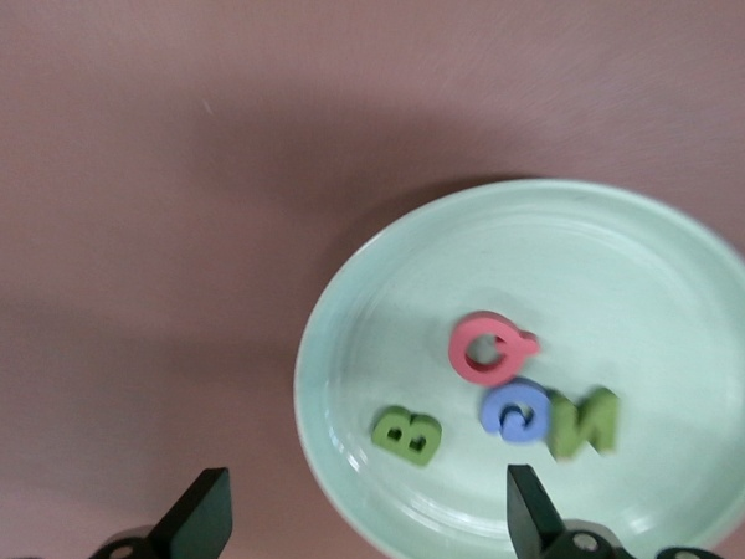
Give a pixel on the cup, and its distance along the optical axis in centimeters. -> no cup visible
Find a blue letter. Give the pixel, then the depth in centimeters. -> <515, 410>, 21.6 centimetres
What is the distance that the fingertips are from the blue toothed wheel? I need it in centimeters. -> not found
